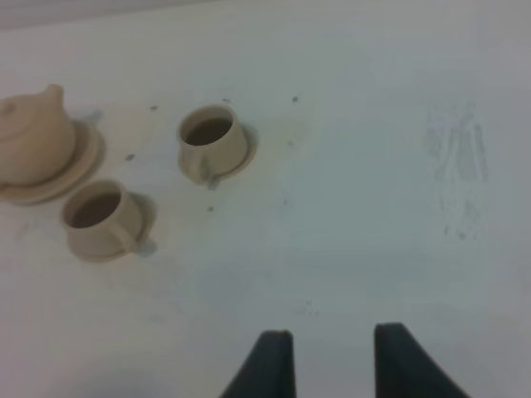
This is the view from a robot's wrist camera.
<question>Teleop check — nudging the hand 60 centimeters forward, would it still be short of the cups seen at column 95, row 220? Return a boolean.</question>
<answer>False</answer>
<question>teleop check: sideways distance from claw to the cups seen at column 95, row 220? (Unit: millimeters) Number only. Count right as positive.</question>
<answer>-179</answer>
